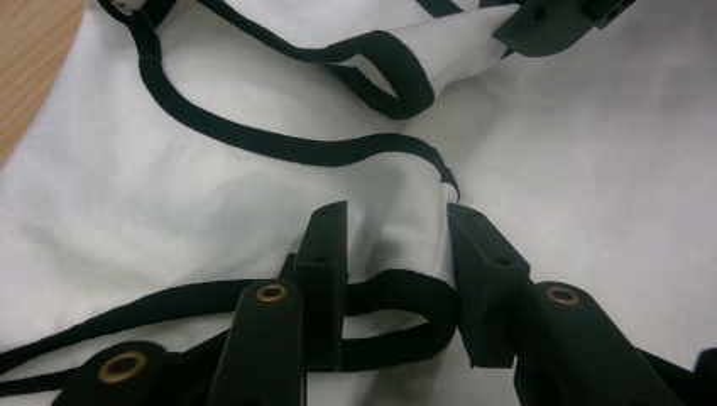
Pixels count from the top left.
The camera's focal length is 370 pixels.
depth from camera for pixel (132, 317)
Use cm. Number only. 9.2
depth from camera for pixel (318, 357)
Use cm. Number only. 6.7
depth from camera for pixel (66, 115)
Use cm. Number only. 13.0
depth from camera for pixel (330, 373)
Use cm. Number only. 8.3
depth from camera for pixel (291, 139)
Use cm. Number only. 11.8
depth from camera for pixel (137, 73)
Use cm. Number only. 14.5
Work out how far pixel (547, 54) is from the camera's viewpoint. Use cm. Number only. 10.3
